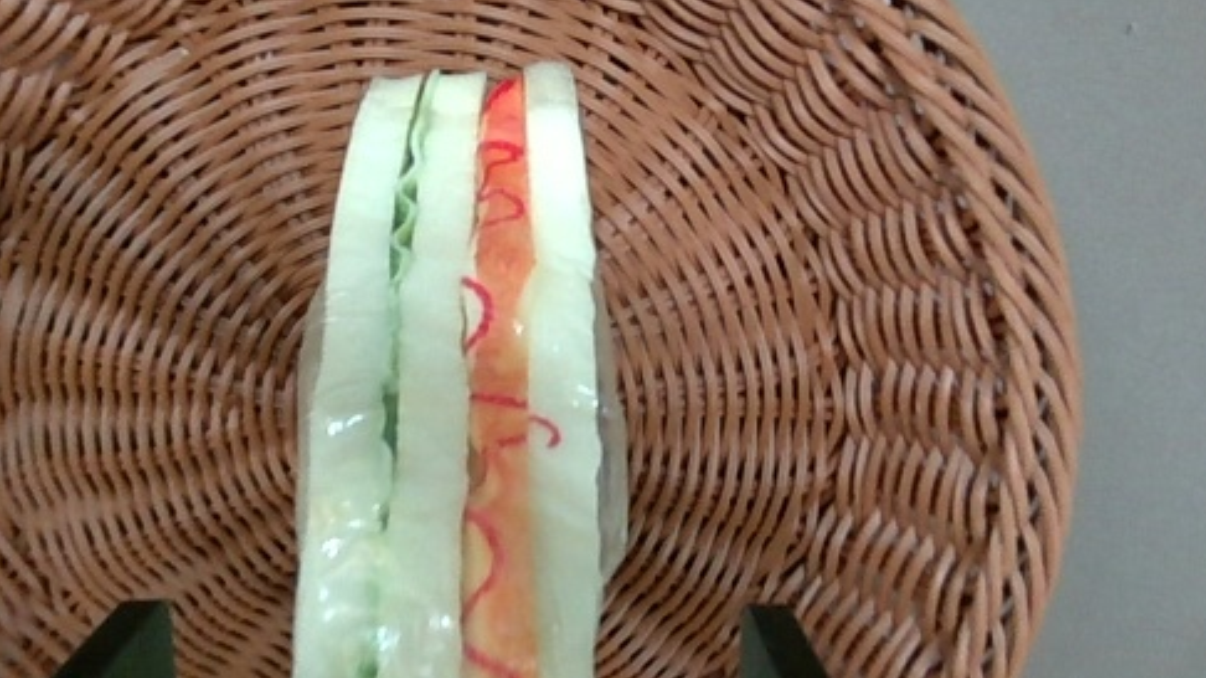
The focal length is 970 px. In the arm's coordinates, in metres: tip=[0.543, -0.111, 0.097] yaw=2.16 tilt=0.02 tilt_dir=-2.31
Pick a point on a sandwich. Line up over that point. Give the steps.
Sandwich: at (457, 445)
Spot straight below the gripper: (464, 619)
Offset right in the picture ≈ 0.000 m
Offset up in the picture ≈ 0.032 m
Picture right, in the arm's axes = (cos(yaw), sin(yaw)) = (cos(2.16), sin(2.16)) = (-0.556, 0.831)
Picture up, in the arm's axes = (-sin(yaw), cos(yaw)) = (-0.831, -0.556)
Move = offset right · picture right + offset up · picture up = 0.000 · (-0.556, 0.831) + 0.032 · (-0.831, -0.556) = (-0.027, -0.018) m
Goal = tip + move = (0.543, -0.111) + (-0.027, -0.018) = (0.516, -0.129) m
Length of the move = √((-0.027)² + (-0.018)²) = 0.032 m
Already lined up (within 0.02 m)? 0.032 ≥ 0.02, so no
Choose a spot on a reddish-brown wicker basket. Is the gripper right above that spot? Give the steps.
Reddish-brown wicker basket: at (6, 224)
Spot straight below the gripper: (464, 619)
Offset right in the picture ≈ -0.119 m
Offset up in the picture ≈ 0.064 m
Picture right, in the arm's axes = (cos(yaw), sin(yaw)) = (cos(2.16), sin(2.16)) = (-0.556, 0.831)
Picture up, in the arm's axes = (-sin(yaw), cos(yaw)) = (-0.831, -0.556)
Move = offset right · picture right + offset up · picture up = -0.119 · (-0.556, 0.831) + 0.064 · (-0.831, -0.556) = (0.013, -0.134) m
Goal = tip + move = (0.543, -0.111) + (0.013, -0.134) = (0.556, -0.245) m
Length of the move = √(0.013² + (-0.134)²) = 0.135 m
Lined up (within 0.02 m)? 0.135 ≥ 0.02, so no
